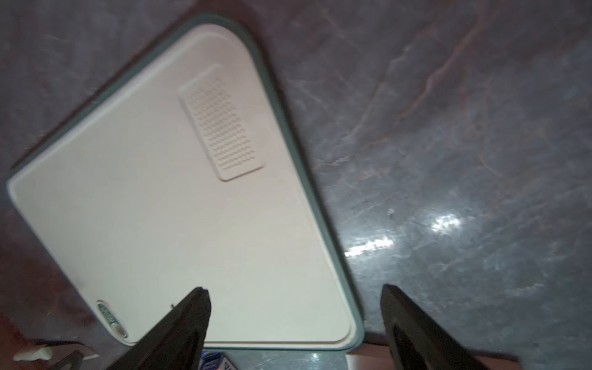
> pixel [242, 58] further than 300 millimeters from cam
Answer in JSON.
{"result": false}
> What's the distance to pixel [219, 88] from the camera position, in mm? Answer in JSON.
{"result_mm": 152}
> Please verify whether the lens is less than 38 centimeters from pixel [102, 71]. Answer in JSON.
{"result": true}
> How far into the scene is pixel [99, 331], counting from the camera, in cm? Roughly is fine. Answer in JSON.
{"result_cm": 39}
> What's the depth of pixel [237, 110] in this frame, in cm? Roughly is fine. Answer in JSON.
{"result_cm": 15}
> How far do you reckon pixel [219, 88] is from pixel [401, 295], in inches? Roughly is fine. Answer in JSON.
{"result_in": 6}
